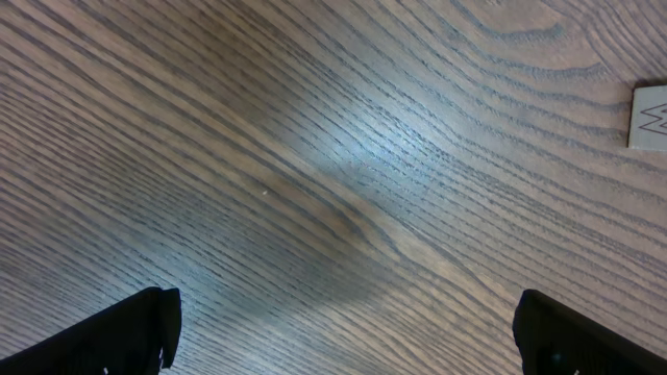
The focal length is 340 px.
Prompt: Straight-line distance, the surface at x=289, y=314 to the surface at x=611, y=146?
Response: 7.4 inches.

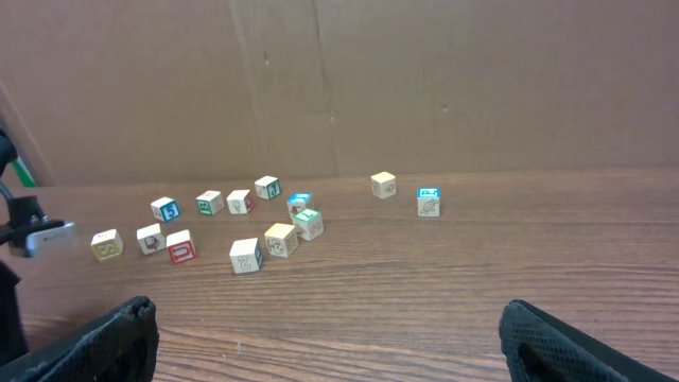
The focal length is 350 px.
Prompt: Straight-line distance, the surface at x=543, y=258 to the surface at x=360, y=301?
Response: 8.2 inches.

